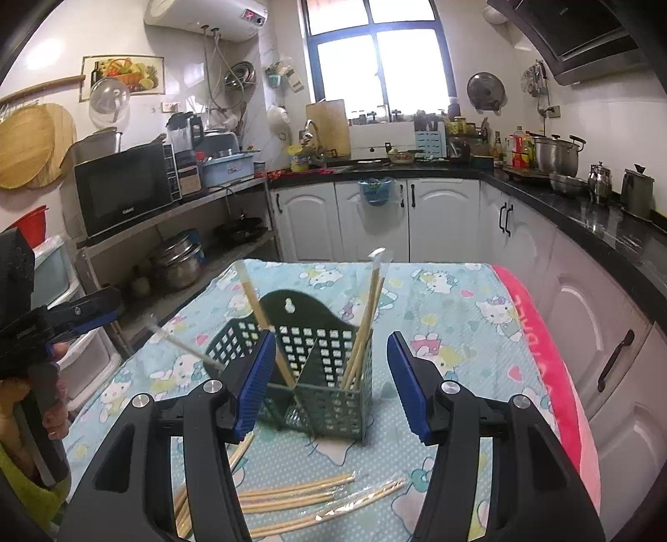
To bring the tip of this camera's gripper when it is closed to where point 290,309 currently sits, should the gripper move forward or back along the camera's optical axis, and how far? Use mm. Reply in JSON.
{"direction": "forward", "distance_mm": 139}

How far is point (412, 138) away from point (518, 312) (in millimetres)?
1603

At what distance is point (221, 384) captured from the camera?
75 millimetres

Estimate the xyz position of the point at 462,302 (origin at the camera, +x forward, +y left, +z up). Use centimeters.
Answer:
(44.2, -25.1, -5.5)

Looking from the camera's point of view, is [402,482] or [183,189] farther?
[183,189]

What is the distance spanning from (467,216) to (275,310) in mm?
1286

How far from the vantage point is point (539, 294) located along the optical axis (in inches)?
20.83

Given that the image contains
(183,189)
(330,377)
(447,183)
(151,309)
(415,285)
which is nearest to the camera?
(330,377)

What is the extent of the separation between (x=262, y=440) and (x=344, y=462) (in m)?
0.104

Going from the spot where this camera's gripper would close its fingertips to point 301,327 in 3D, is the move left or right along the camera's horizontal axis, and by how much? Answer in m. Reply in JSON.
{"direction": "left", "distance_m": 0.034}

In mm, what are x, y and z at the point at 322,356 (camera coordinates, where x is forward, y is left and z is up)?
(286, 9, -96)

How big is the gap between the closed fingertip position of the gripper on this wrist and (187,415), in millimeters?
83

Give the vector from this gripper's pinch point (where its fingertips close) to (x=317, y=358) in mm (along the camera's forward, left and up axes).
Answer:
(144, 16, -58)

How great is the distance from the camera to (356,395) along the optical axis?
0.200 m

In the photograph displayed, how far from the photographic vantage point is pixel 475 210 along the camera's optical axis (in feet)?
3.897

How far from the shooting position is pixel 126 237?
67.2 centimetres

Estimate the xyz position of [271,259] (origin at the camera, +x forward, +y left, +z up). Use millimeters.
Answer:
(1676, 399, 97)

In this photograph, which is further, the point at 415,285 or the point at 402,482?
the point at 415,285

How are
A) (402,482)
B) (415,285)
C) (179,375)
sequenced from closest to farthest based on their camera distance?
1. (402,482)
2. (179,375)
3. (415,285)

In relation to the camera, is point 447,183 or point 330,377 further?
point 447,183

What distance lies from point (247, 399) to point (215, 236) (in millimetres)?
1608

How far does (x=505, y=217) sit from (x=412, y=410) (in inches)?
39.53

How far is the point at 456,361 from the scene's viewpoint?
326mm

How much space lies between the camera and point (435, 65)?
1.336 meters

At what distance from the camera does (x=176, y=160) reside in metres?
0.896

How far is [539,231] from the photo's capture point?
0.530 m

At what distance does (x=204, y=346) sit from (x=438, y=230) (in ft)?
4.190
